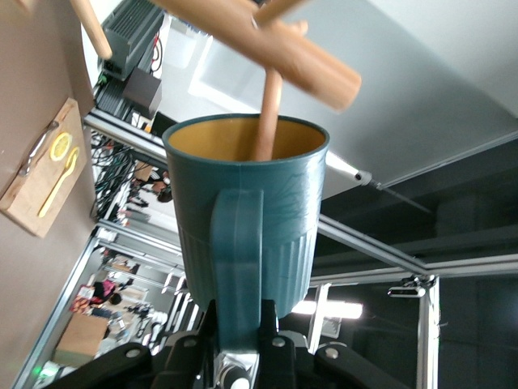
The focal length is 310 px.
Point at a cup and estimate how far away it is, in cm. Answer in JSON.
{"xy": [247, 236], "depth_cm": 10.6}
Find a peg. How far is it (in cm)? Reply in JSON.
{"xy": [267, 113], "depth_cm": 16.5}
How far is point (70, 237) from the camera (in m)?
1.246
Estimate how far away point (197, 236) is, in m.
0.133
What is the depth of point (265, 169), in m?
0.114
